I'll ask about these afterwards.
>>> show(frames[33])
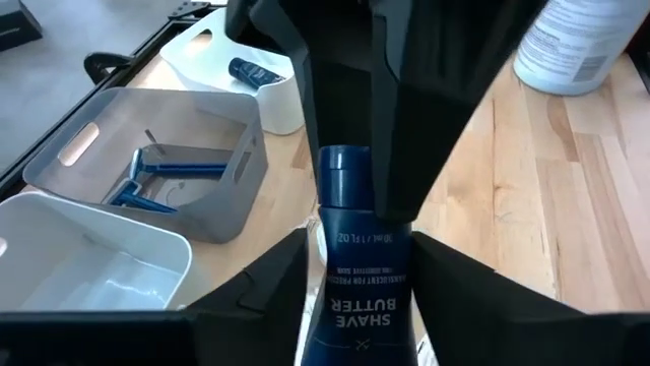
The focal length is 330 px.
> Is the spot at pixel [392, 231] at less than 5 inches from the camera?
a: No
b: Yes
b
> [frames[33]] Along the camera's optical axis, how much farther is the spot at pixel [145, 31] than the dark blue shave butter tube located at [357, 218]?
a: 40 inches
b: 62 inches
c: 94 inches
c
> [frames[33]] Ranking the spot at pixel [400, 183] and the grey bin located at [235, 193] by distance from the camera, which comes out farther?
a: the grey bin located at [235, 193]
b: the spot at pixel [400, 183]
a
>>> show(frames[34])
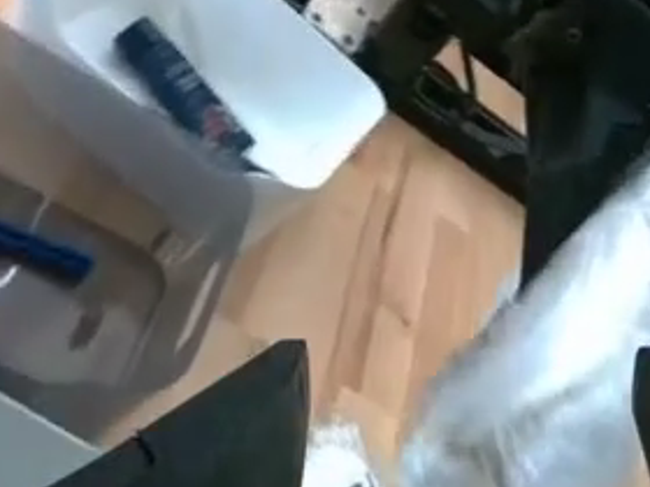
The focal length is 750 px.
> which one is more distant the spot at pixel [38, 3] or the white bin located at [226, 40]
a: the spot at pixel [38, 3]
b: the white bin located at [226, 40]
b
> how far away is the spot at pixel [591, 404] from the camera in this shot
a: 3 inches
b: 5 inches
b
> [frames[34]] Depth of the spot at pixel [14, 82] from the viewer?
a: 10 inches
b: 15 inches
b
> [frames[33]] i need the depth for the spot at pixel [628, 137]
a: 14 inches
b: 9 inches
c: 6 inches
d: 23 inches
a
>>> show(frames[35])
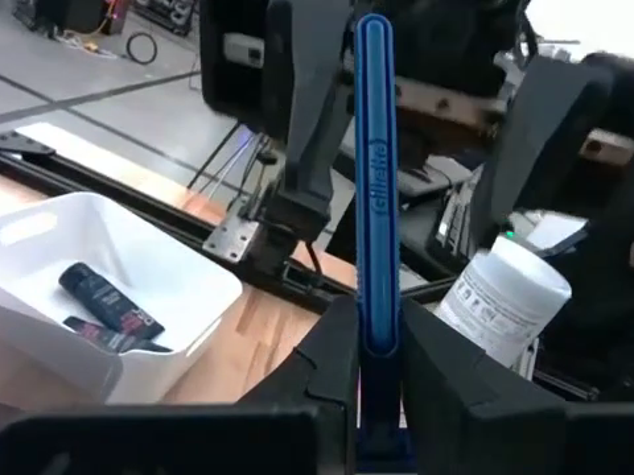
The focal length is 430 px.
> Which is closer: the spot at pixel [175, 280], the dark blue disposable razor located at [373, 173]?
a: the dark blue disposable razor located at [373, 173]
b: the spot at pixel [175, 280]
a
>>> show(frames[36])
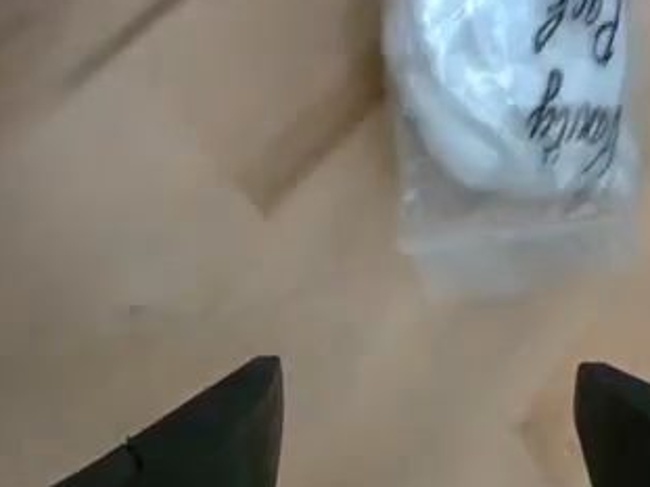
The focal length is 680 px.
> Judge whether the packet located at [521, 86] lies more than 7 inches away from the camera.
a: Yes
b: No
b
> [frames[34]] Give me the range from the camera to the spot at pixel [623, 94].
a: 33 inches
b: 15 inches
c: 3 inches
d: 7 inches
d
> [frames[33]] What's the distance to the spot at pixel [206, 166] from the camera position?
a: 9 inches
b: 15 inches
b
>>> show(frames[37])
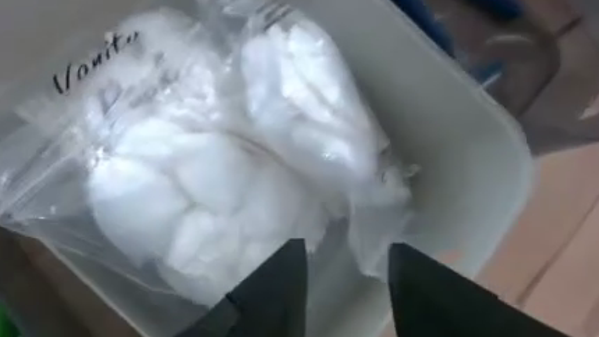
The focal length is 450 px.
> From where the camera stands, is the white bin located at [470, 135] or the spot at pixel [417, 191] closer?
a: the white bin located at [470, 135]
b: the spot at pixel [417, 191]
a
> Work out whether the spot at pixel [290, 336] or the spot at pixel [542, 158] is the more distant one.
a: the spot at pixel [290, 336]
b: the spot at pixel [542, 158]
b
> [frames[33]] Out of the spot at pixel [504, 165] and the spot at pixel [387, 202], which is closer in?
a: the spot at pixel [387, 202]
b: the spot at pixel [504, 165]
a
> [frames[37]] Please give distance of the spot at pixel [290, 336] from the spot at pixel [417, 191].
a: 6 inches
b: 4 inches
a
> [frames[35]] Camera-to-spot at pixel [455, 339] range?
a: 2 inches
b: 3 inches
b
